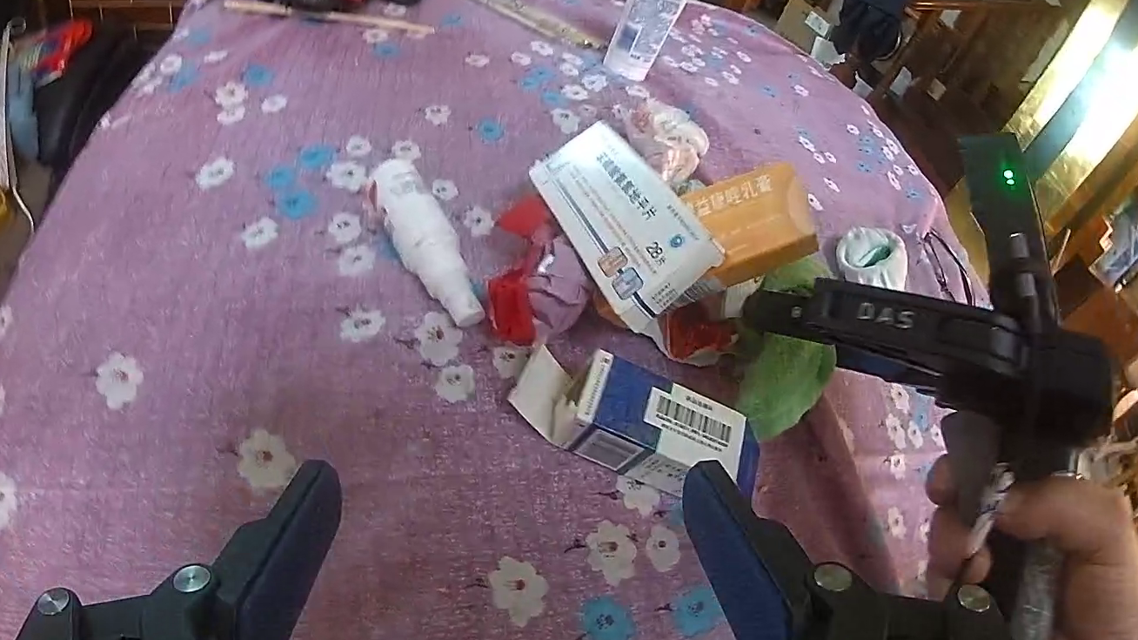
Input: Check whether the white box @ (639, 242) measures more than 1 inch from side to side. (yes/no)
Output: Yes
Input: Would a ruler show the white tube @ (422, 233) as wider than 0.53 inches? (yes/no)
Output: Yes
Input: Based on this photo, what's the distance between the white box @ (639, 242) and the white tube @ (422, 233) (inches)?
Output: Approximately 4.0 inches
